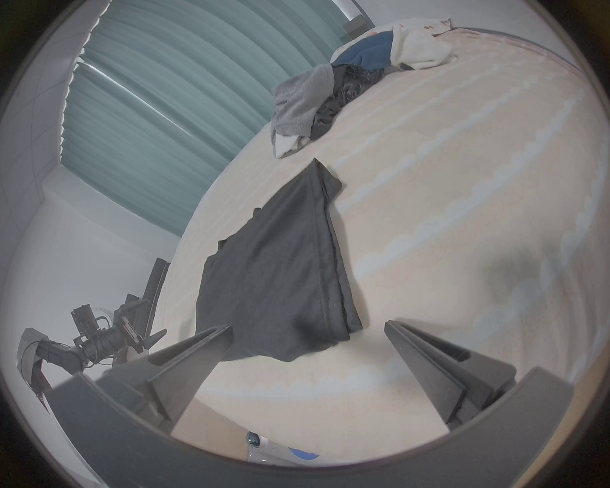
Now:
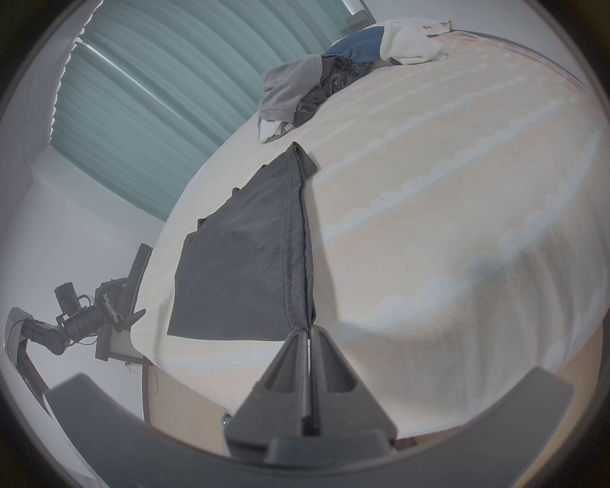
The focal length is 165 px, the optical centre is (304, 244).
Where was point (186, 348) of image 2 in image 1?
[215, 374]
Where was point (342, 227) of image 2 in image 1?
[386, 255]
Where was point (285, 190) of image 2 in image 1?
[317, 213]
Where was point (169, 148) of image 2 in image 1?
[181, 165]
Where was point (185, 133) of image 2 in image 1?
[195, 149]
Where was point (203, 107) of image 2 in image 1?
[211, 123]
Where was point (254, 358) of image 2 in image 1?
[298, 392]
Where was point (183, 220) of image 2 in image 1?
[200, 237]
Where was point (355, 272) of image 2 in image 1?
[407, 306]
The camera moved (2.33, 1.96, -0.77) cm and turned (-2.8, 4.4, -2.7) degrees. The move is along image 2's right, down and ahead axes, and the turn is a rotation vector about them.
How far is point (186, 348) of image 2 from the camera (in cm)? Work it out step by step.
Match in image 1: (215, 374)
Lens distortion: too large to triangulate
Depth by eye ~ 19.1 cm
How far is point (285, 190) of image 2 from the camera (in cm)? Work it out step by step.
Match in image 1: (317, 213)
Lens distortion: small
Corrected for the turn = (317, 213) rotated by (2.8, -4.4, 2.7) degrees = (306, 205)
Disparity in x = 306 - 285 = 21 px
Pixels from centre = 306 - 304 = 2 px
Depth = (focal length * move right - pixels from centre * move ahead) / disparity = (165 * 2.33 - 2 * (-0.77)) / 21 = (384.45 - (-1.54)) / 21 = 385.99 / 21 = 18.4 cm
